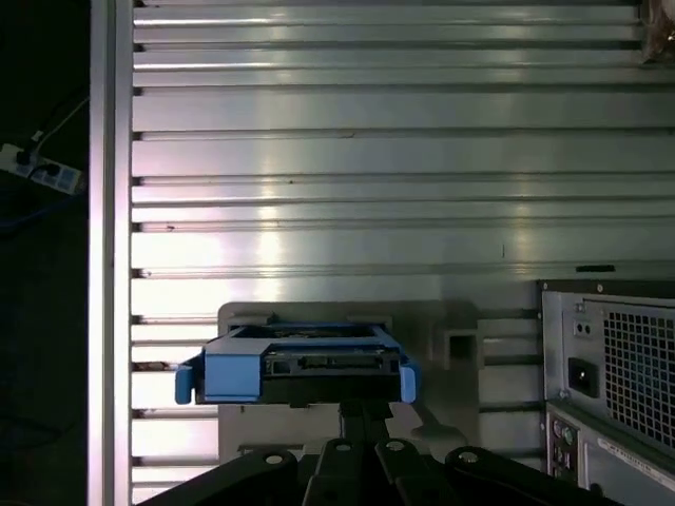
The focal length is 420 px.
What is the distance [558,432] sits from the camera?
32.9cm

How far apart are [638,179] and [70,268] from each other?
4.273ft

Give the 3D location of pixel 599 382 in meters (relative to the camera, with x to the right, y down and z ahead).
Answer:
(0.190, 0.089, 0.298)

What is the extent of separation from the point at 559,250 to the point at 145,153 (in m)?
0.372

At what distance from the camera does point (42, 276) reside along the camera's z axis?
117.1 cm

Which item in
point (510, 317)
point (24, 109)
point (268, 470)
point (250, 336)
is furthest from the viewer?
point (24, 109)

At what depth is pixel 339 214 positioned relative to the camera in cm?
36.4

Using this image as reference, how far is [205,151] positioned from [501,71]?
27.2 cm

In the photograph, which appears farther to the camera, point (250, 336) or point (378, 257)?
point (378, 257)

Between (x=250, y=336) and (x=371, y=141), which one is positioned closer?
(x=250, y=336)

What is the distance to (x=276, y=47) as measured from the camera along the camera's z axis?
369 mm

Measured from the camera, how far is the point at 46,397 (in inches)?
45.93

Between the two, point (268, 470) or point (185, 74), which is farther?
point (185, 74)

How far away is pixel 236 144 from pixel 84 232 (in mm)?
1023

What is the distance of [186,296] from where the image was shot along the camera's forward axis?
1.179 ft

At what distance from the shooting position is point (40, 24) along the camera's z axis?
120.4cm

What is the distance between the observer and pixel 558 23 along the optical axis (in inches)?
14.65

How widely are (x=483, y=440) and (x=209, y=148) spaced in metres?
0.345

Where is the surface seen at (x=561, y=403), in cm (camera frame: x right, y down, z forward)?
(18.4, 11.8, 33.6)

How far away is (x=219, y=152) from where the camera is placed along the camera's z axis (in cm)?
36.5

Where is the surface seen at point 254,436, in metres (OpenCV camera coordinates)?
(-0.066, 0.148, 0.345)

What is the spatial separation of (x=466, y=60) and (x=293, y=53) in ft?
0.505

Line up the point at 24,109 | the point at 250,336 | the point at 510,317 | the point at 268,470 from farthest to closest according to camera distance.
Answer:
the point at 24,109 > the point at 510,317 > the point at 250,336 > the point at 268,470
